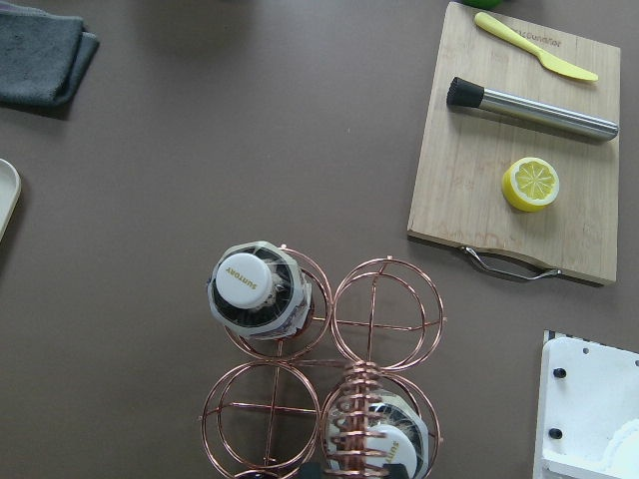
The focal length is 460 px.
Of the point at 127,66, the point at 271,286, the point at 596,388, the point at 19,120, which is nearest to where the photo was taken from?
the point at 271,286

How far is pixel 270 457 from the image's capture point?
1.436 ft

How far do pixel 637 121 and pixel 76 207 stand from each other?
68.7 centimetres

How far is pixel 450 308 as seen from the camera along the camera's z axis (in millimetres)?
499

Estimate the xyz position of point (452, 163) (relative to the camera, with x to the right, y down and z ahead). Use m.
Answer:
(0.153, -0.091, 0.535)

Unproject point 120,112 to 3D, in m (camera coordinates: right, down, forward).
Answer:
(-0.227, -0.148, 0.527)

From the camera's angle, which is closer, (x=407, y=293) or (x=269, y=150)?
(x=407, y=293)

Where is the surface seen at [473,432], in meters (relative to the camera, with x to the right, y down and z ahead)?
(0.154, 0.190, 0.464)

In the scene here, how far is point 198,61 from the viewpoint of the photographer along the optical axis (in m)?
0.557

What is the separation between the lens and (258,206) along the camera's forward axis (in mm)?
511

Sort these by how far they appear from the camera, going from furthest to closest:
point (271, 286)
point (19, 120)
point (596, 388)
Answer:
1. point (19, 120)
2. point (596, 388)
3. point (271, 286)

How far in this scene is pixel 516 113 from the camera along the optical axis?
547mm

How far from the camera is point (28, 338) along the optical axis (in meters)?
0.447

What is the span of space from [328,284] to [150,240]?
0.193 meters

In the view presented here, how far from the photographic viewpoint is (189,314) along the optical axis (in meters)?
0.469

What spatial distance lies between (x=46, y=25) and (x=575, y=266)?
0.664 meters

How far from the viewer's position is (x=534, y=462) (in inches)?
18.04

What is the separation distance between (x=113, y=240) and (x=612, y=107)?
2.036 feet

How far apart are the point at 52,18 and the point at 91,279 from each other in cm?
32.2

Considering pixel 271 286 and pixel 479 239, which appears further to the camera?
pixel 479 239

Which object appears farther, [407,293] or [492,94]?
[492,94]

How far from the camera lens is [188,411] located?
1.454 ft

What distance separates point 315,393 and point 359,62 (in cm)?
39.8
